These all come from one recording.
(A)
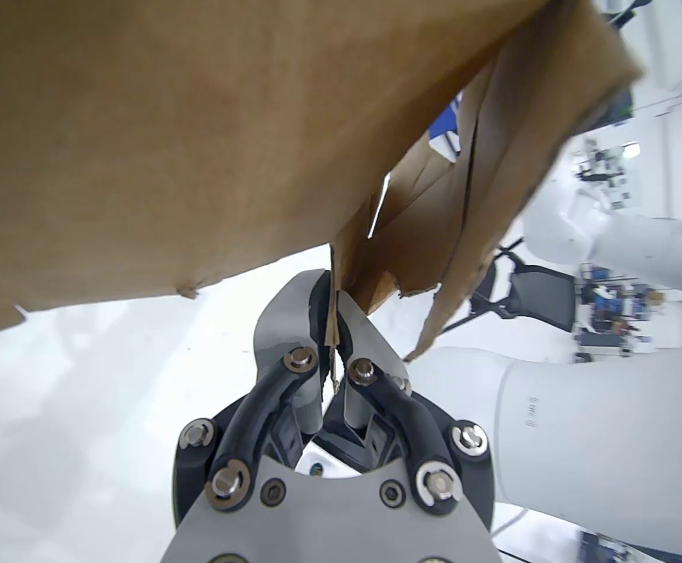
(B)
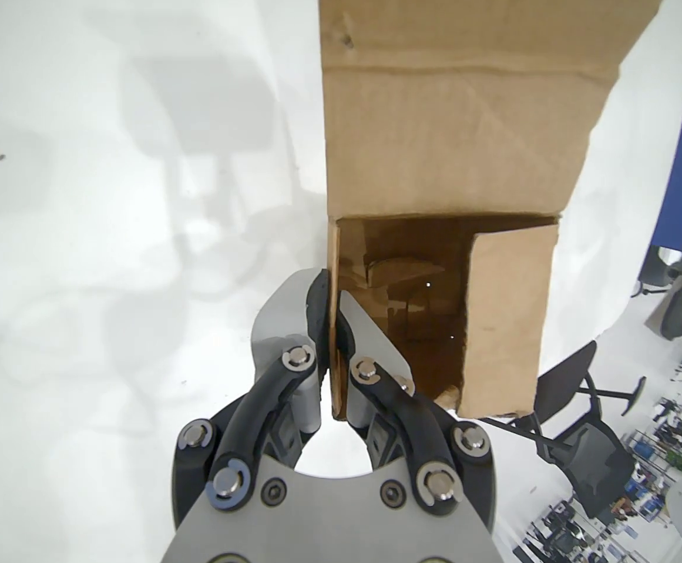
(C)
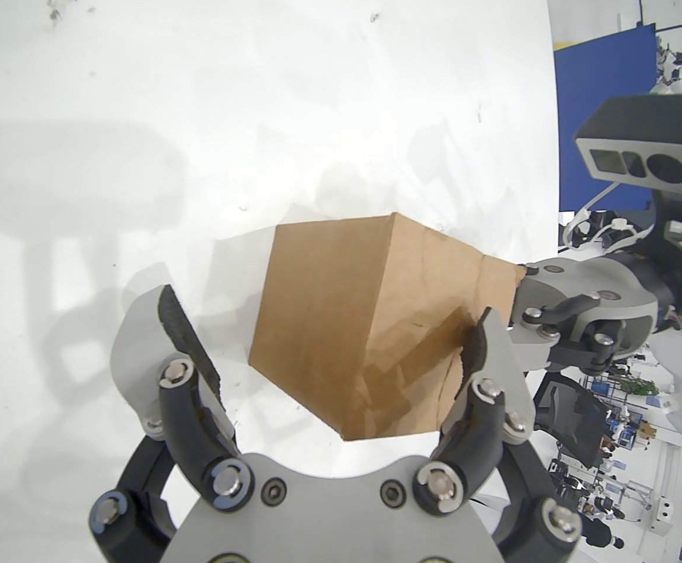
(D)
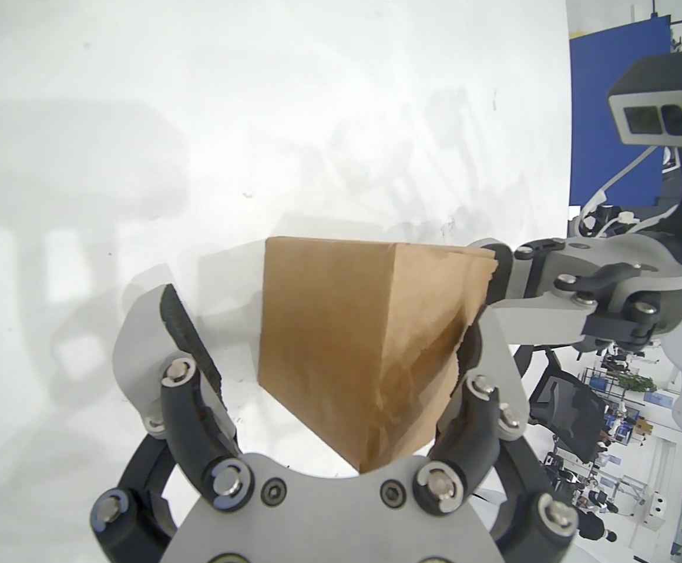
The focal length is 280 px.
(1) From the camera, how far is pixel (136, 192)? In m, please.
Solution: 0.103
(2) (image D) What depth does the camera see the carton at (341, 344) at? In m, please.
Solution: 0.101
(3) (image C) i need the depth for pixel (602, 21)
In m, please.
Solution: 3.079
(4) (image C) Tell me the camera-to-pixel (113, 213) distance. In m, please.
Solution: 0.106
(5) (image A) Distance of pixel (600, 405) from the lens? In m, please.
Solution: 0.314
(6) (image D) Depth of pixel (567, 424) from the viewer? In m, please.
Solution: 1.237
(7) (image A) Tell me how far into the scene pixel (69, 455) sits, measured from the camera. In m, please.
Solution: 0.211
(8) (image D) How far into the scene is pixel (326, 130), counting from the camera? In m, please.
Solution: 0.156
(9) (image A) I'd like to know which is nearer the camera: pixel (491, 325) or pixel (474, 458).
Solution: pixel (474, 458)
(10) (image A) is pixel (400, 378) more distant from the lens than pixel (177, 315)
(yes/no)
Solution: No
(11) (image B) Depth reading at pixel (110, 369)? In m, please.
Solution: 0.158
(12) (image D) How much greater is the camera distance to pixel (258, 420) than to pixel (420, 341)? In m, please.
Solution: 0.055
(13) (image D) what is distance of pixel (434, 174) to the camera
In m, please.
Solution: 0.231
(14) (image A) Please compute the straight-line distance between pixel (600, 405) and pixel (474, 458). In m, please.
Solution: 0.386
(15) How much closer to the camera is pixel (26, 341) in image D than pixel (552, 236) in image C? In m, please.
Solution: 0.437
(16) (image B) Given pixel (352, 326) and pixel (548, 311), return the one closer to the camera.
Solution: pixel (352, 326)
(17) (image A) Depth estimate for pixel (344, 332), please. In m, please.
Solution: 0.108
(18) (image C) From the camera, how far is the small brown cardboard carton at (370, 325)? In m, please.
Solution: 0.092
